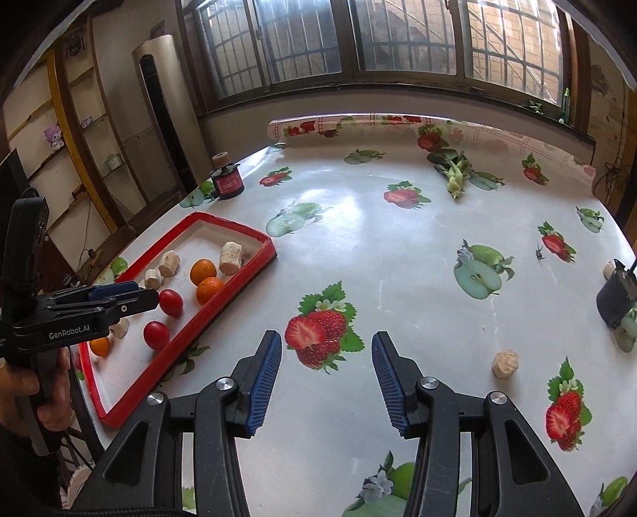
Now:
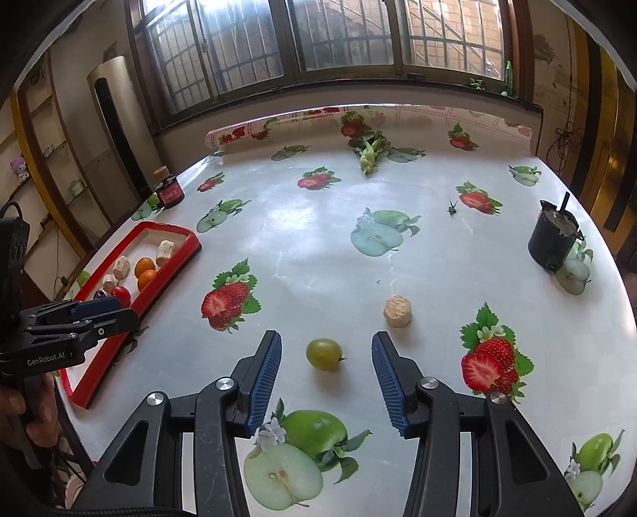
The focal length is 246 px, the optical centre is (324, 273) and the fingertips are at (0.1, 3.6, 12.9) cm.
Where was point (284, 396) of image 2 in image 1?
[393, 448]
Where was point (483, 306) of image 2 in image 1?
[565, 360]
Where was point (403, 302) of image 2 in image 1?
[513, 356]
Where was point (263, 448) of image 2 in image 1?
[366, 499]
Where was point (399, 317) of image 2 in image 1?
[510, 371]
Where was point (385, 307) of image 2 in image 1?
[497, 359]
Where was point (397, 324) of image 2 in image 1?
[503, 377]
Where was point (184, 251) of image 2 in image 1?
[258, 261]
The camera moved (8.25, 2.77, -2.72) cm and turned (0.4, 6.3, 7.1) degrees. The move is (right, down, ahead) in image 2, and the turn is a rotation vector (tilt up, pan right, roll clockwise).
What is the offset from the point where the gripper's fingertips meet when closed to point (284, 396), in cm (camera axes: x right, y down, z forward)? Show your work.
Same point in image 1: (393, 448)
Lens distortion: too large to triangulate
Depth ≈ 17.4 cm
Right of the camera ≈ -3.2 cm
Down from the camera ≈ 9.7 cm
Offset = (right, down, depth) - fingertips = (-3.2, 9.7, 17.4) - (0.1, 3.6, 12.9) = (-3.3, 6.1, 4.5) cm
Between the fingers? no
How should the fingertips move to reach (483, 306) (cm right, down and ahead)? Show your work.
Same point in image 1: (565, 360)
Lens distortion: too large to triangulate
Depth ≈ 19.6 cm
Right of the camera ≈ 15.0 cm
Down from the camera ≈ 3.1 cm
Offset = (right, down, depth) - fingertips = (15.0, 3.1, 19.6) - (0.1, 3.6, 12.9) = (14.9, -0.5, 6.7) cm
Between the fingers? no
